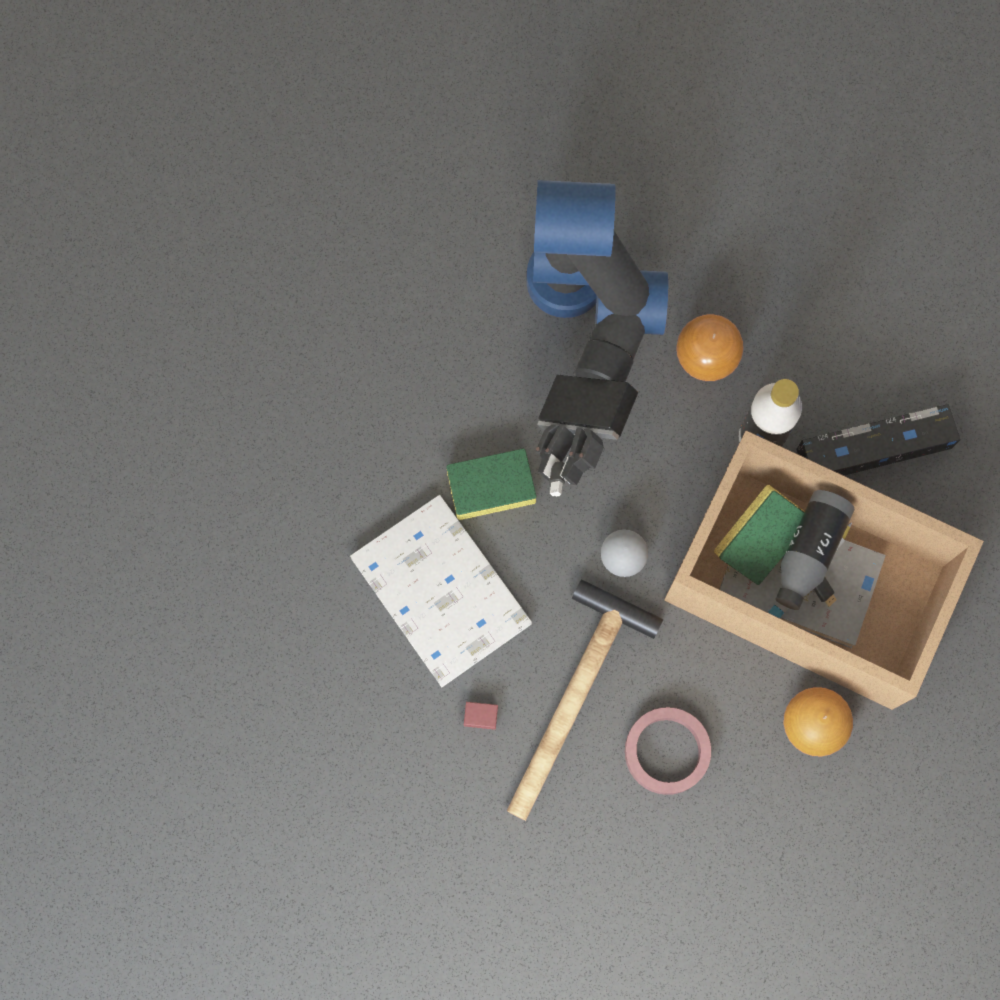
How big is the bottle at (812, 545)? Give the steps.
Actual span ≈ 14.4 cm
Endpoints: (786, 606), (836, 494)
Apparent span = √((836 − 786)² + (606 − 494)²) = 123 px
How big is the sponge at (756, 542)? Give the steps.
Actual span ≈ 10.3 cm
Endpoints: (735, 569), (790, 501)
Apparent span = √((790 − 735)² + (569 − 501)²) = 87 px
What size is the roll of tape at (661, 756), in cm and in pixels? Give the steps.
Actual span ≈ 10.0 cm
Endpoints: (637, 781), (697, 721)
Apparent span = √((697 − 637)² + (781 − 721)²) = 85 px
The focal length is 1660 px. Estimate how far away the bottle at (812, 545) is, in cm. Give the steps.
Depth = focal length × actual span / apparent span = 1660 × 14.4 / 123 = 194.3 cm
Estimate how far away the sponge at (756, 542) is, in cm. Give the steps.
Depth = focal length × actual span / apparent span = 1660 × 10.3 / 87 = 196.5 cm
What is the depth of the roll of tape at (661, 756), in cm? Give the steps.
Depth = focal length × actual span / apparent span = 1660 × 10.0 / 85 = 195.3 cm
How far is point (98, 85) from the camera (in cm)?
219.0
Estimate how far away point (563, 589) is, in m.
2.024
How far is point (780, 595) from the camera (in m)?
1.906
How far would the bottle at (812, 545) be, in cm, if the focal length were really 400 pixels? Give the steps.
Depth = focal length × actual span / apparent span = 400 × 14.4 / 123 = 46.8 cm
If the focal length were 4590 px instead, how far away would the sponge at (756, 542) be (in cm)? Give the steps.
Depth = focal length × actual span / apparent span = 4590 × 10.3 / 87 = 543.4 cm
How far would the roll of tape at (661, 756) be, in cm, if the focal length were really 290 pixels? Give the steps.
Depth = focal length × actual span / apparent span = 290 × 10.0 / 85 = 34.1 cm
